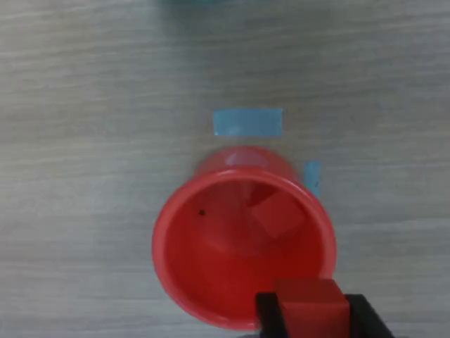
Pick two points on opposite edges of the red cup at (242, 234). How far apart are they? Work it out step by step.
Actual size ≈ 9.6 cm
Endpoints: (164, 288), (308, 190)
Size in the image = √((308 - 164)² + (288 - 190)²) = 174 px
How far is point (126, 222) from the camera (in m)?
0.302
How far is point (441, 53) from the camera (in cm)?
25.3
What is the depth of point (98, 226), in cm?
30.4
